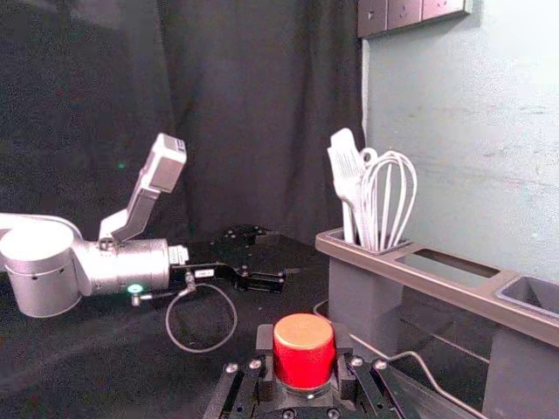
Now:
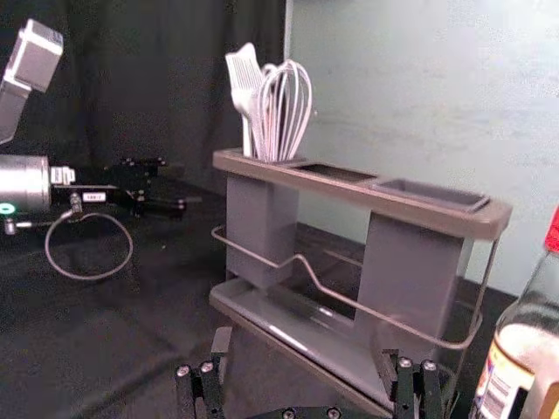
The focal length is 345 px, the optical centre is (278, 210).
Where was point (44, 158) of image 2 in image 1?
[164, 240]
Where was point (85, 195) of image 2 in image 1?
[196, 272]
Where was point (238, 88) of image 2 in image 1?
[340, 177]
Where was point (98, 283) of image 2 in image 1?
[208, 353]
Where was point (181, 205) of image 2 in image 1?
[281, 279]
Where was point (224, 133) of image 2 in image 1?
[307, 179]
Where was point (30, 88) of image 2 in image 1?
[159, 191]
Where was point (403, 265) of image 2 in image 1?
[540, 384]
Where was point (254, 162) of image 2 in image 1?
[360, 252]
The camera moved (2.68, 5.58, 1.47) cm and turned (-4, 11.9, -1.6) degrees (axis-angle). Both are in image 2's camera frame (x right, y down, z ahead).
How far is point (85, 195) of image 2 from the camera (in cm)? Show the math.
Match in image 1: (196, 272)
Lens distortion: small
With the camera's turn undone = (196, 272) rotated by (4, -11.9, 1.6) degrees = (115, 248)
Parallax in y = 248 - 195 = 53 px
Pixels from centre = 248 - 210 = 38 px
Depth = (focal length × move down - pixels from centre × move ahead) / parallax = (345 × 5.58 - 38 × 1.47) / 53 = (1925.1 - 55.86) / 53 = 1869.24 / 53 = 35.3 cm
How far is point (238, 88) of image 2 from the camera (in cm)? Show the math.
Match in image 1: (340, 177)
Lens distortion: small
With the camera's turn undone = (340, 177) rotated by (4, -11.9, 1.6) degrees = (269, 154)
Parallax in y = 154 - 88 = 66 px
Pixels from centre = 154 - 210 = -56 px
Depth = (focal length × move down - pixels from centre × move ahead) / parallax = (345 × 5.58 - (-56) × 1.47) / 66 = (1925.1 - (-82.32)) / 66 = 2007.42 / 66 = 30.4 cm
